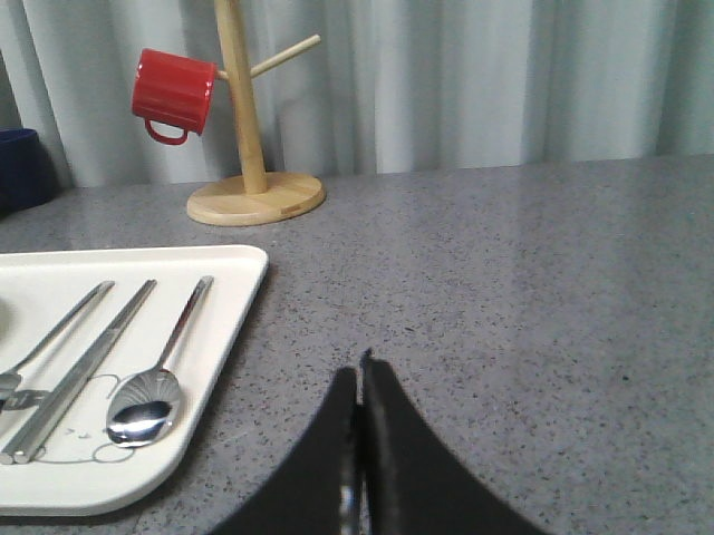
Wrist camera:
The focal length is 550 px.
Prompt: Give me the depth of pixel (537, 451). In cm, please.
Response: About 25.9 centimetres

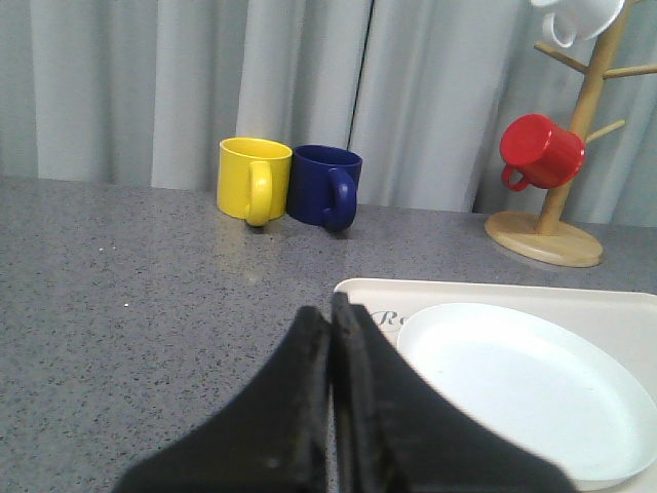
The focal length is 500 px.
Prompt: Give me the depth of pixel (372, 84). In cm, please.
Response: About 65.3 centimetres

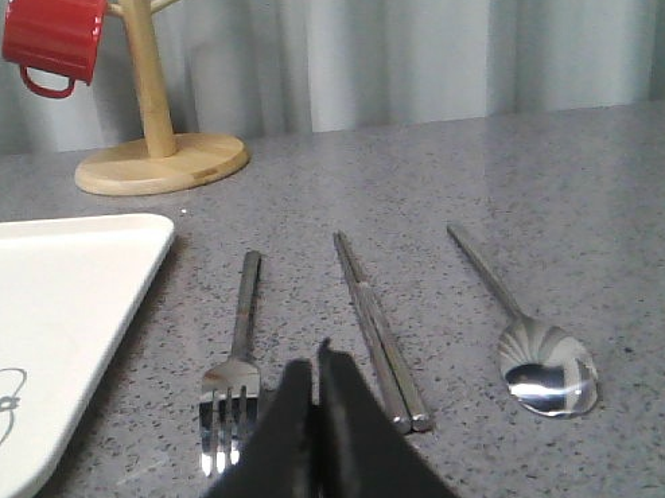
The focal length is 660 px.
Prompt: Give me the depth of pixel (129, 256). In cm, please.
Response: About 40.9 centimetres

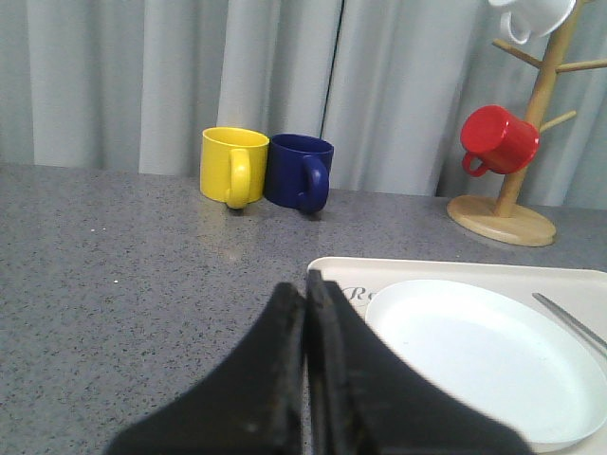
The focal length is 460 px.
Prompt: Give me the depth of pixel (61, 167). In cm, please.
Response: About 65.2 centimetres

